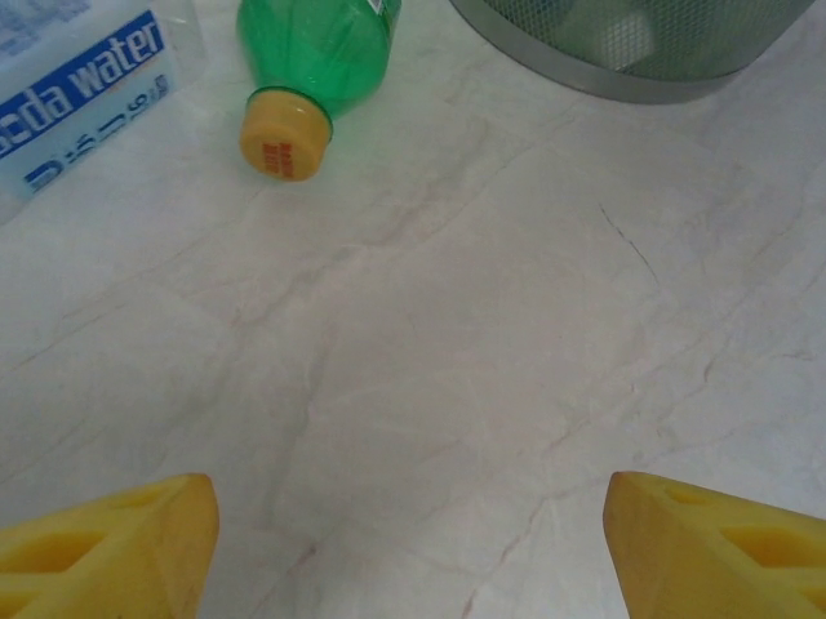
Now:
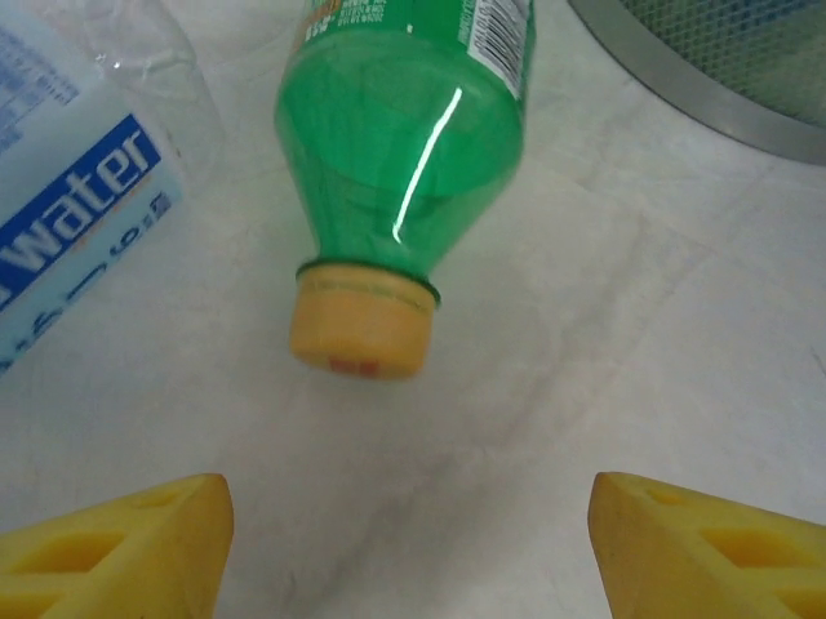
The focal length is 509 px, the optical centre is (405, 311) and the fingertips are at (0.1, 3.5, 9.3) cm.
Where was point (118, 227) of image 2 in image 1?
[135, 88]
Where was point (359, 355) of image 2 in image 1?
[280, 137]
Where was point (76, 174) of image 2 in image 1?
[116, 39]
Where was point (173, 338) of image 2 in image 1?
[165, 174]
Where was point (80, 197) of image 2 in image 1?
[116, 56]
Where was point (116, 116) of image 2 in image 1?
[142, 9]
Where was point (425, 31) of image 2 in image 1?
out of view
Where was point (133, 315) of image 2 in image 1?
[138, 158]
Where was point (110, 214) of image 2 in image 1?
[132, 75]
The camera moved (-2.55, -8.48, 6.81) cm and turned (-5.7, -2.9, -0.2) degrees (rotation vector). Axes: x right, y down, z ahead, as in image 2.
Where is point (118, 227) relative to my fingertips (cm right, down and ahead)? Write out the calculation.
In image 1: (135, 88)
Lens distortion: small
Without the rotation = (135, 88) rotated by (5.7, 2.9, 0.2) degrees = (156, 31)
Parallax in y = 31 - 227 = -196 px
Pixels from centre = 31 - 311 = -280 px
Depth = (focal length × move down - pixels from centre × move ahead) / parallax = (509 × (-8.48) - (-280) × 6.81) / (-196) = (-4316.32 - (-1906.8)) / (-196) = -2409.52 / (-196) = 12.3 cm
Right of the camera = (x - centre x) × depth / focal length = (118 - 405) × 12.3 / 509 = -6.9 cm
Down from the camera = (y - centre y) × depth / focal length = (227 - 311) × 12.3 / 509 = -2.0 cm
From the fingertips = (right, down, depth) - fingertips = (-6.9, -2.0, 12.3) - (0.1, 3.5, 9.3) = (-7.0, -5.5, 3.0) cm
Between the fingers? no
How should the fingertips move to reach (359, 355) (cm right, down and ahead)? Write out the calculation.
In image 1: (280, 137)
Lens distortion: small
Without the rotation = (280, 137) rotated by (5.7, 2.9, 0.2) degrees = (303, 80)
Parallax in y = 80 - 355 = -275 px
Pixels from centre = 80 - 311 = -231 px
Depth = (focal length × move down - pixels from centre × move ahead) / parallax = (509 × (-8.48) - (-231) × 6.81) / (-275) = (-4316.32 - (-1573.11)) / (-275) = -2743.21 / (-275) = 10.0 cm
Right of the camera = (x - centre x) × depth / focal length = (359 - 405) × 10.0 / 509 = -0.9 cm
Down from the camera = (y - centre y) × depth / focal length = (355 - 311) × 10.0 / 509 = 0.9 cm
From the fingertips = (right, down, depth) - fingertips = (-0.9, 0.9, 10.0) - (0.1, 3.5, 9.3) = (-1.0, -2.6, 0.7) cm
Between the fingers? no
